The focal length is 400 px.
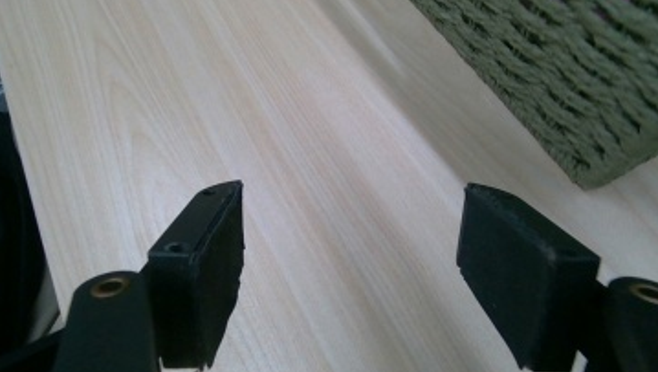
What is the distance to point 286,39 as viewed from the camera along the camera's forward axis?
0.230 metres

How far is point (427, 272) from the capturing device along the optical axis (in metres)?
0.176

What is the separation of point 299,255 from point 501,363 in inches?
3.68

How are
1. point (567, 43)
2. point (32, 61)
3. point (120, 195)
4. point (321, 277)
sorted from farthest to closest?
1. point (32, 61)
2. point (120, 195)
3. point (321, 277)
4. point (567, 43)

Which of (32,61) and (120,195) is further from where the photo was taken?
(32,61)

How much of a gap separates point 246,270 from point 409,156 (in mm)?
95

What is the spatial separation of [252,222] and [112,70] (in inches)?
5.57

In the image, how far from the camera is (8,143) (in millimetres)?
322

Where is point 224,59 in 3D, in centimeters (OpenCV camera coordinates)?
(-6.2, -7.5, 23.2)

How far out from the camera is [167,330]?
0.234 feet

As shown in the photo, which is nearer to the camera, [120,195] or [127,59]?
[120,195]

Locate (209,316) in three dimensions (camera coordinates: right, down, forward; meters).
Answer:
(-0.023, 0.025, 0.075)

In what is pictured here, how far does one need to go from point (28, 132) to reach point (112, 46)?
0.074 meters

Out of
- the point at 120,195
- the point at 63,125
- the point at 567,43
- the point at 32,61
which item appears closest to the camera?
the point at 567,43

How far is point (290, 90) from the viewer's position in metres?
0.218

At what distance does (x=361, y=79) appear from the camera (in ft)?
0.700

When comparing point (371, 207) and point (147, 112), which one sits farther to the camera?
point (147, 112)

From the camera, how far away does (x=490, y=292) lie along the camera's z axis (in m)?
0.091

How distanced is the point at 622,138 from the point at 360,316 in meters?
0.122

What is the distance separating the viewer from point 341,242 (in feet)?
0.608

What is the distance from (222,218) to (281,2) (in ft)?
0.645

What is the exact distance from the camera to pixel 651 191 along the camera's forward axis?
0.174m

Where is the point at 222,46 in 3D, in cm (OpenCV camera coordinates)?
(-6.4, -8.4, 23.5)
